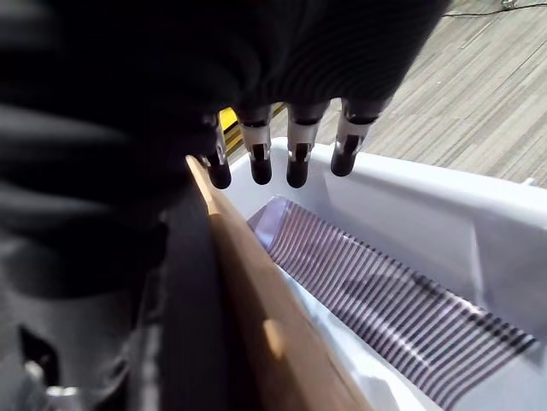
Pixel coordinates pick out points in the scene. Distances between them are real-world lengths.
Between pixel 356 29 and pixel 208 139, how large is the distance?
4.3 centimetres

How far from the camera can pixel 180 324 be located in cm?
6.1

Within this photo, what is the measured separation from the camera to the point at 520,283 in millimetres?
138

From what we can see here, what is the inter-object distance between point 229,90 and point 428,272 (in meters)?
0.18

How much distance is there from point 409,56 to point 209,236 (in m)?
0.08

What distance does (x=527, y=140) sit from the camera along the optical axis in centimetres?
70.6

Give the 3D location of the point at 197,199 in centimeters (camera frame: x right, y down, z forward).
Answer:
(-2.0, -0.6, 8.6)

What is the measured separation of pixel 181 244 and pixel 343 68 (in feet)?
0.21

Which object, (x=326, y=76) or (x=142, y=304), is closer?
(x=142, y=304)

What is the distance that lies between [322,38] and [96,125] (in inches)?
2.13

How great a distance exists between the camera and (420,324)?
0.17 metres

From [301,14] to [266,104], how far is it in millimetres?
36

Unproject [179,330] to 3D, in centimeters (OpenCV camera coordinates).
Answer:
(-1.8, 2.5, 6.0)

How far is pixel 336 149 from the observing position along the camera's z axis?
138 millimetres

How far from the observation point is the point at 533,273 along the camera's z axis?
5.13 inches

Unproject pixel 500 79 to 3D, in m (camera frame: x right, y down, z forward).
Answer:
(0.780, -0.455, 0.876)

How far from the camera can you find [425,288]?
18.0cm

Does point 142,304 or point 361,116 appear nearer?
point 142,304

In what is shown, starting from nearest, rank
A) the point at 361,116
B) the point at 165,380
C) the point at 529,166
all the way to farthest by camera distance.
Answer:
1. the point at 165,380
2. the point at 361,116
3. the point at 529,166

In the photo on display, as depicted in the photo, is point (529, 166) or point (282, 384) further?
point (529, 166)

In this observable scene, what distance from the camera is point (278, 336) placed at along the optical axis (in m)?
0.08

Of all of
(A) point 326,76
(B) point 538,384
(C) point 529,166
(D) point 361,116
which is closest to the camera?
(A) point 326,76

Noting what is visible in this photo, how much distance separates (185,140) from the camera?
0.193ft
